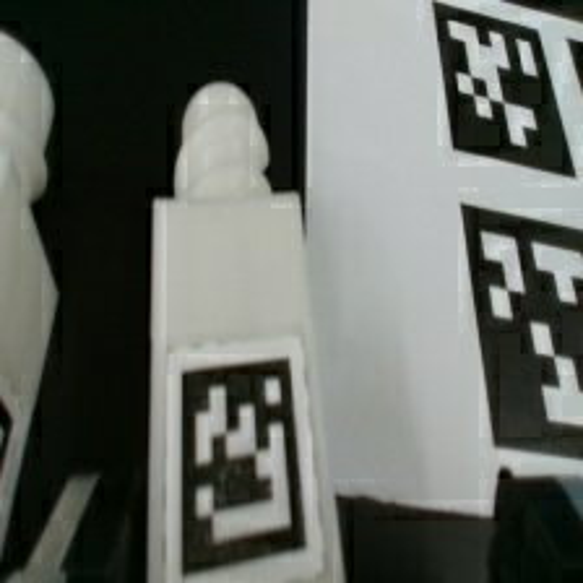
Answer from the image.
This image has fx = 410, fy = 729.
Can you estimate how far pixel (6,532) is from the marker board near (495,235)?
Straight line: 143 millimetres.

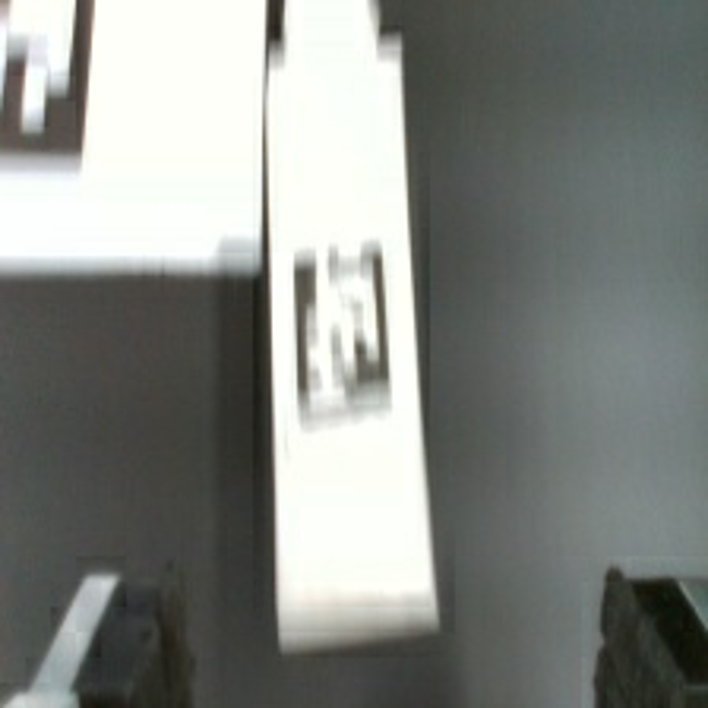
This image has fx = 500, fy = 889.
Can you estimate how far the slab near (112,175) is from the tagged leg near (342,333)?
Straight line: 77 millimetres.

